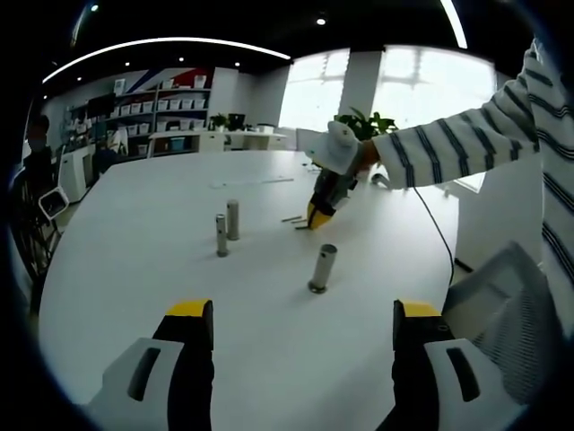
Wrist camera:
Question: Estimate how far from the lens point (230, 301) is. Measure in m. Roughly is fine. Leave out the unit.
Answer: 0.20

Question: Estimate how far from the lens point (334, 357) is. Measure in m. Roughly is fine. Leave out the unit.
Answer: 0.15

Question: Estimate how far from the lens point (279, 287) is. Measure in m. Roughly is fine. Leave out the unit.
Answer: 0.23

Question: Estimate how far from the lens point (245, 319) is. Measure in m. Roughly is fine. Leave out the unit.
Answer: 0.18

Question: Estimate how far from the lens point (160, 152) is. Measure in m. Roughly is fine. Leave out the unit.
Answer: 3.73

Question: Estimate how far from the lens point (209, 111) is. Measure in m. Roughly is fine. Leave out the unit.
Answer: 4.19

